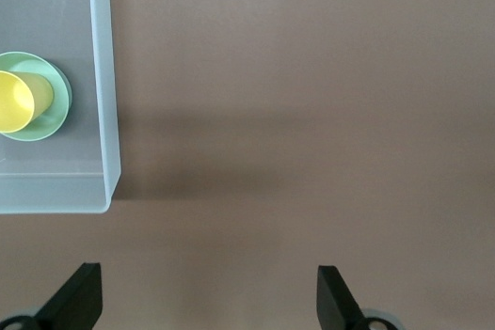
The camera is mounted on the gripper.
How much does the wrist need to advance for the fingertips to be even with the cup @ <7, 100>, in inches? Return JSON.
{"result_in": 11.7}
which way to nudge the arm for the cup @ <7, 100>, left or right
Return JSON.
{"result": "left"}
